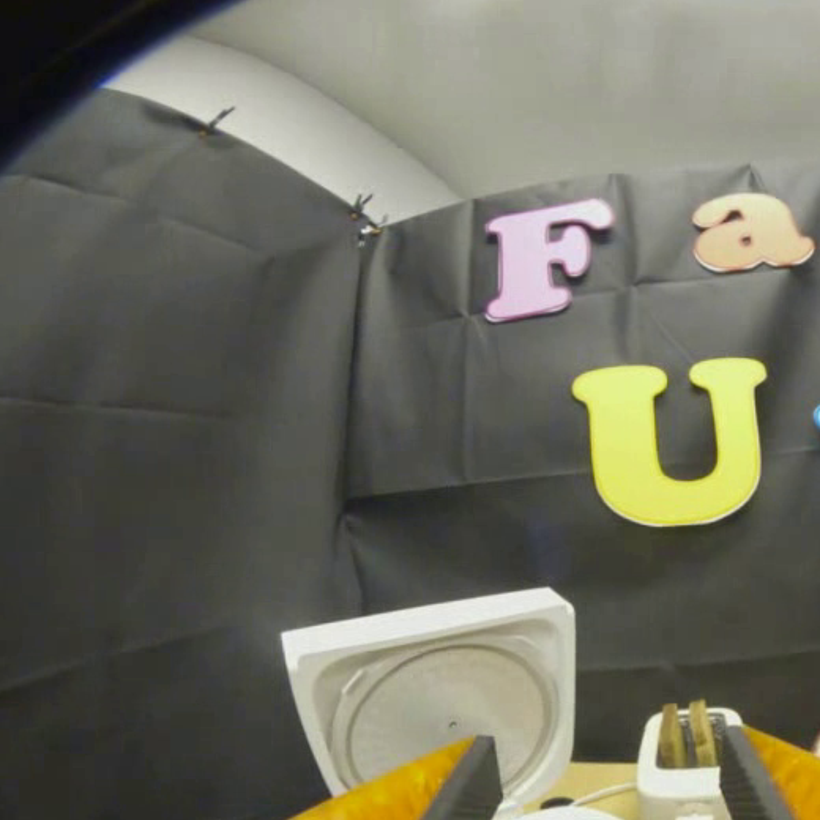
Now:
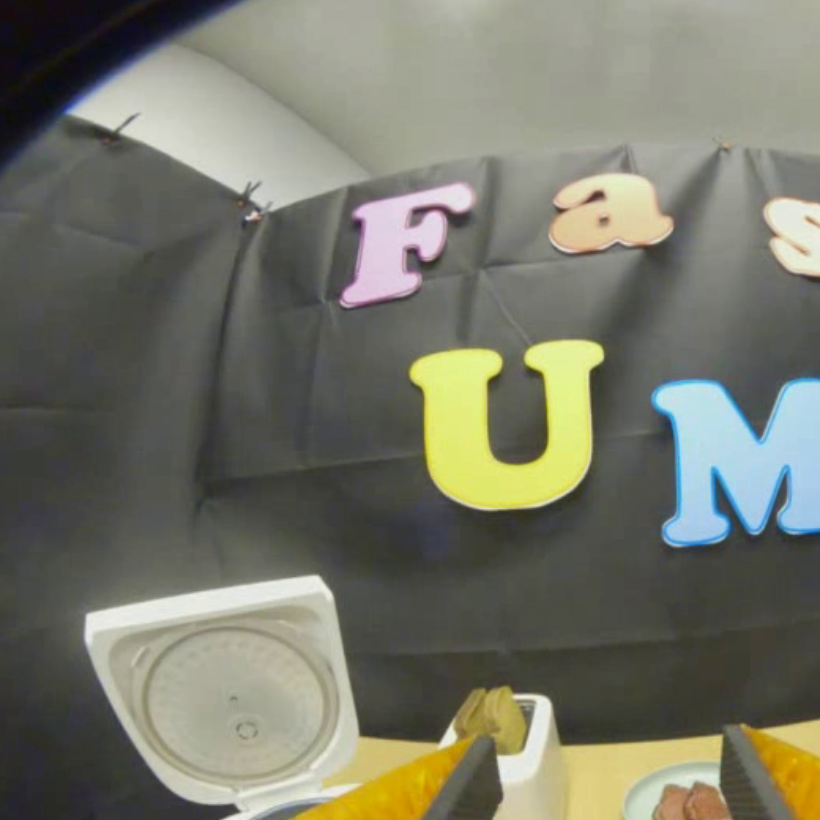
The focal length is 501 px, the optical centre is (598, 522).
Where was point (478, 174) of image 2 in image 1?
[610, 191]
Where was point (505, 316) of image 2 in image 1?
[662, 333]
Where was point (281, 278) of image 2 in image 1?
[415, 291]
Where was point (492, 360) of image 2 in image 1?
[658, 377]
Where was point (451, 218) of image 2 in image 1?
[592, 234]
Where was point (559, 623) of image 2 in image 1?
[729, 638]
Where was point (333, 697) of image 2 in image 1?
[553, 718]
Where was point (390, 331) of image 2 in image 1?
[542, 347]
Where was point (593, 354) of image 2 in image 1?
[756, 371]
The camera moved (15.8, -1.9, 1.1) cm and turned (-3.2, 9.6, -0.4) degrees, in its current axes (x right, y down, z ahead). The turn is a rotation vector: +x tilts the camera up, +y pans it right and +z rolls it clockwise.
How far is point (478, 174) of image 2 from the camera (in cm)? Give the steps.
Same point in image 1: (610, 191)
Lens distortion: too large to triangulate
Estimated depth ≈ 88.3 cm
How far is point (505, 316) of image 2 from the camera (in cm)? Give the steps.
Same point in image 1: (662, 333)
Lens distortion: too large to triangulate
Estimated depth ≈ 88.0 cm
